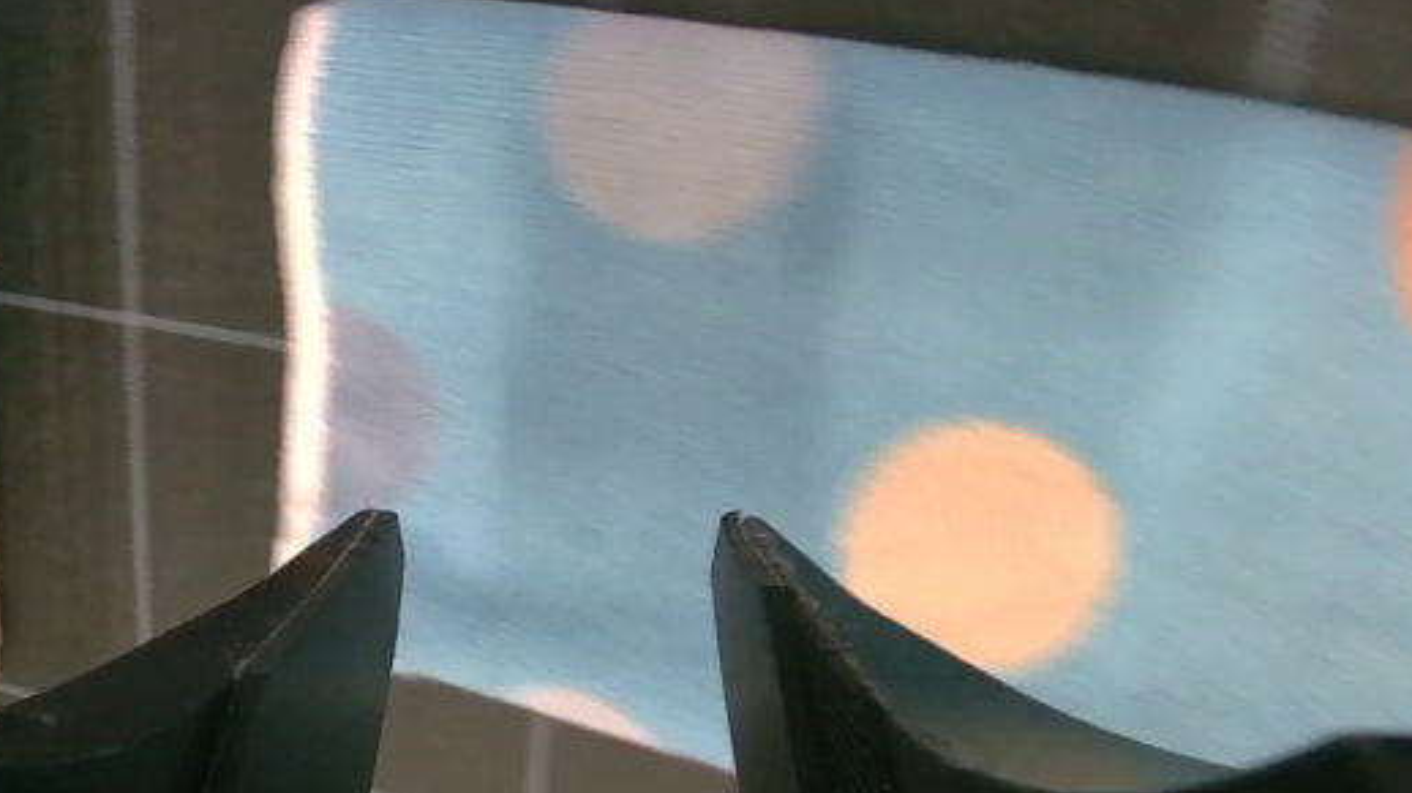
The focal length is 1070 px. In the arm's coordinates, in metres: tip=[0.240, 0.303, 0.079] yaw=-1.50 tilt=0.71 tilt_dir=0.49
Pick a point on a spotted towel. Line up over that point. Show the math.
Spotted towel: at (1064, 347)
Going straight down, the gripper lands at: (653, 454)
Gap right in the image: about 0.069 m
Gap up in the image: about 0.023 m
Image right, in the arm's axes = (cos(yaw), sin(yaw)) = (cos(-1.50), sin(-1.50)) = (0.071, -0.997)
Image up, in the arm's axes = (-sin(yaw), cos(yaw)) = (0.997, 0.071)
Move = gap right * image right + gap up * image up = 0.069 * (0.071, -0.997) + 0.023 * (0.997, 0.071) = (0.028, -0.067) m
Goal = tip + move = (0.240, 0.303) + (0.028, -0.067) = (0.268, 0.236) m
Length of the move = sqrt(0.028^2 + (-0.067)^2) = 0.073 m
Lined up before moving (within 0.02 m)? 0.073 >= 0.02, so no
